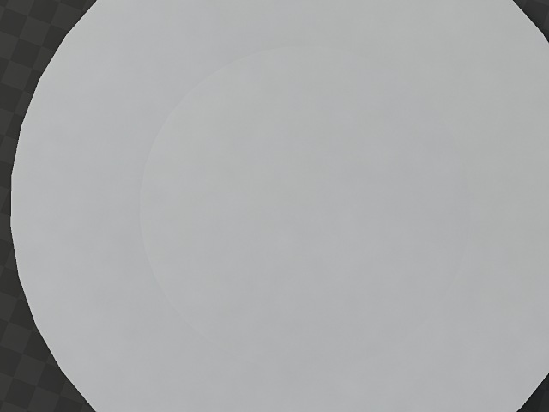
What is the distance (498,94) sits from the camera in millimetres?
701

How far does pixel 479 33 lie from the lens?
0.702m

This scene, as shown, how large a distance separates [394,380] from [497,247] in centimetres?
6.2

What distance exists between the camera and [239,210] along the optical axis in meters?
0.700

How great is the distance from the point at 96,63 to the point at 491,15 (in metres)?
0.148

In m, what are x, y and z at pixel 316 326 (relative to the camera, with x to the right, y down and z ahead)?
(0.016, 0.044, 0.693)

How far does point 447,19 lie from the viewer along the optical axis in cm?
70.4

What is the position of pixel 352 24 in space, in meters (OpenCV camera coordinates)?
(0.029, -0.068, 0.709)

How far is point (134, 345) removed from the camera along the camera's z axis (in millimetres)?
684

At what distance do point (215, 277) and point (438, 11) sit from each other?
13.0 centimetres

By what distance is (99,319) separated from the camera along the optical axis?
0.684 m

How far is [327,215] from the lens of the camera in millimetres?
700

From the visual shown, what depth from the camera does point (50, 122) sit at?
693mm

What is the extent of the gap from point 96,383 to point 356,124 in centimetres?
13.7

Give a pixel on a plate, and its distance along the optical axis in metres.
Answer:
(291, 206), 0.701 metres
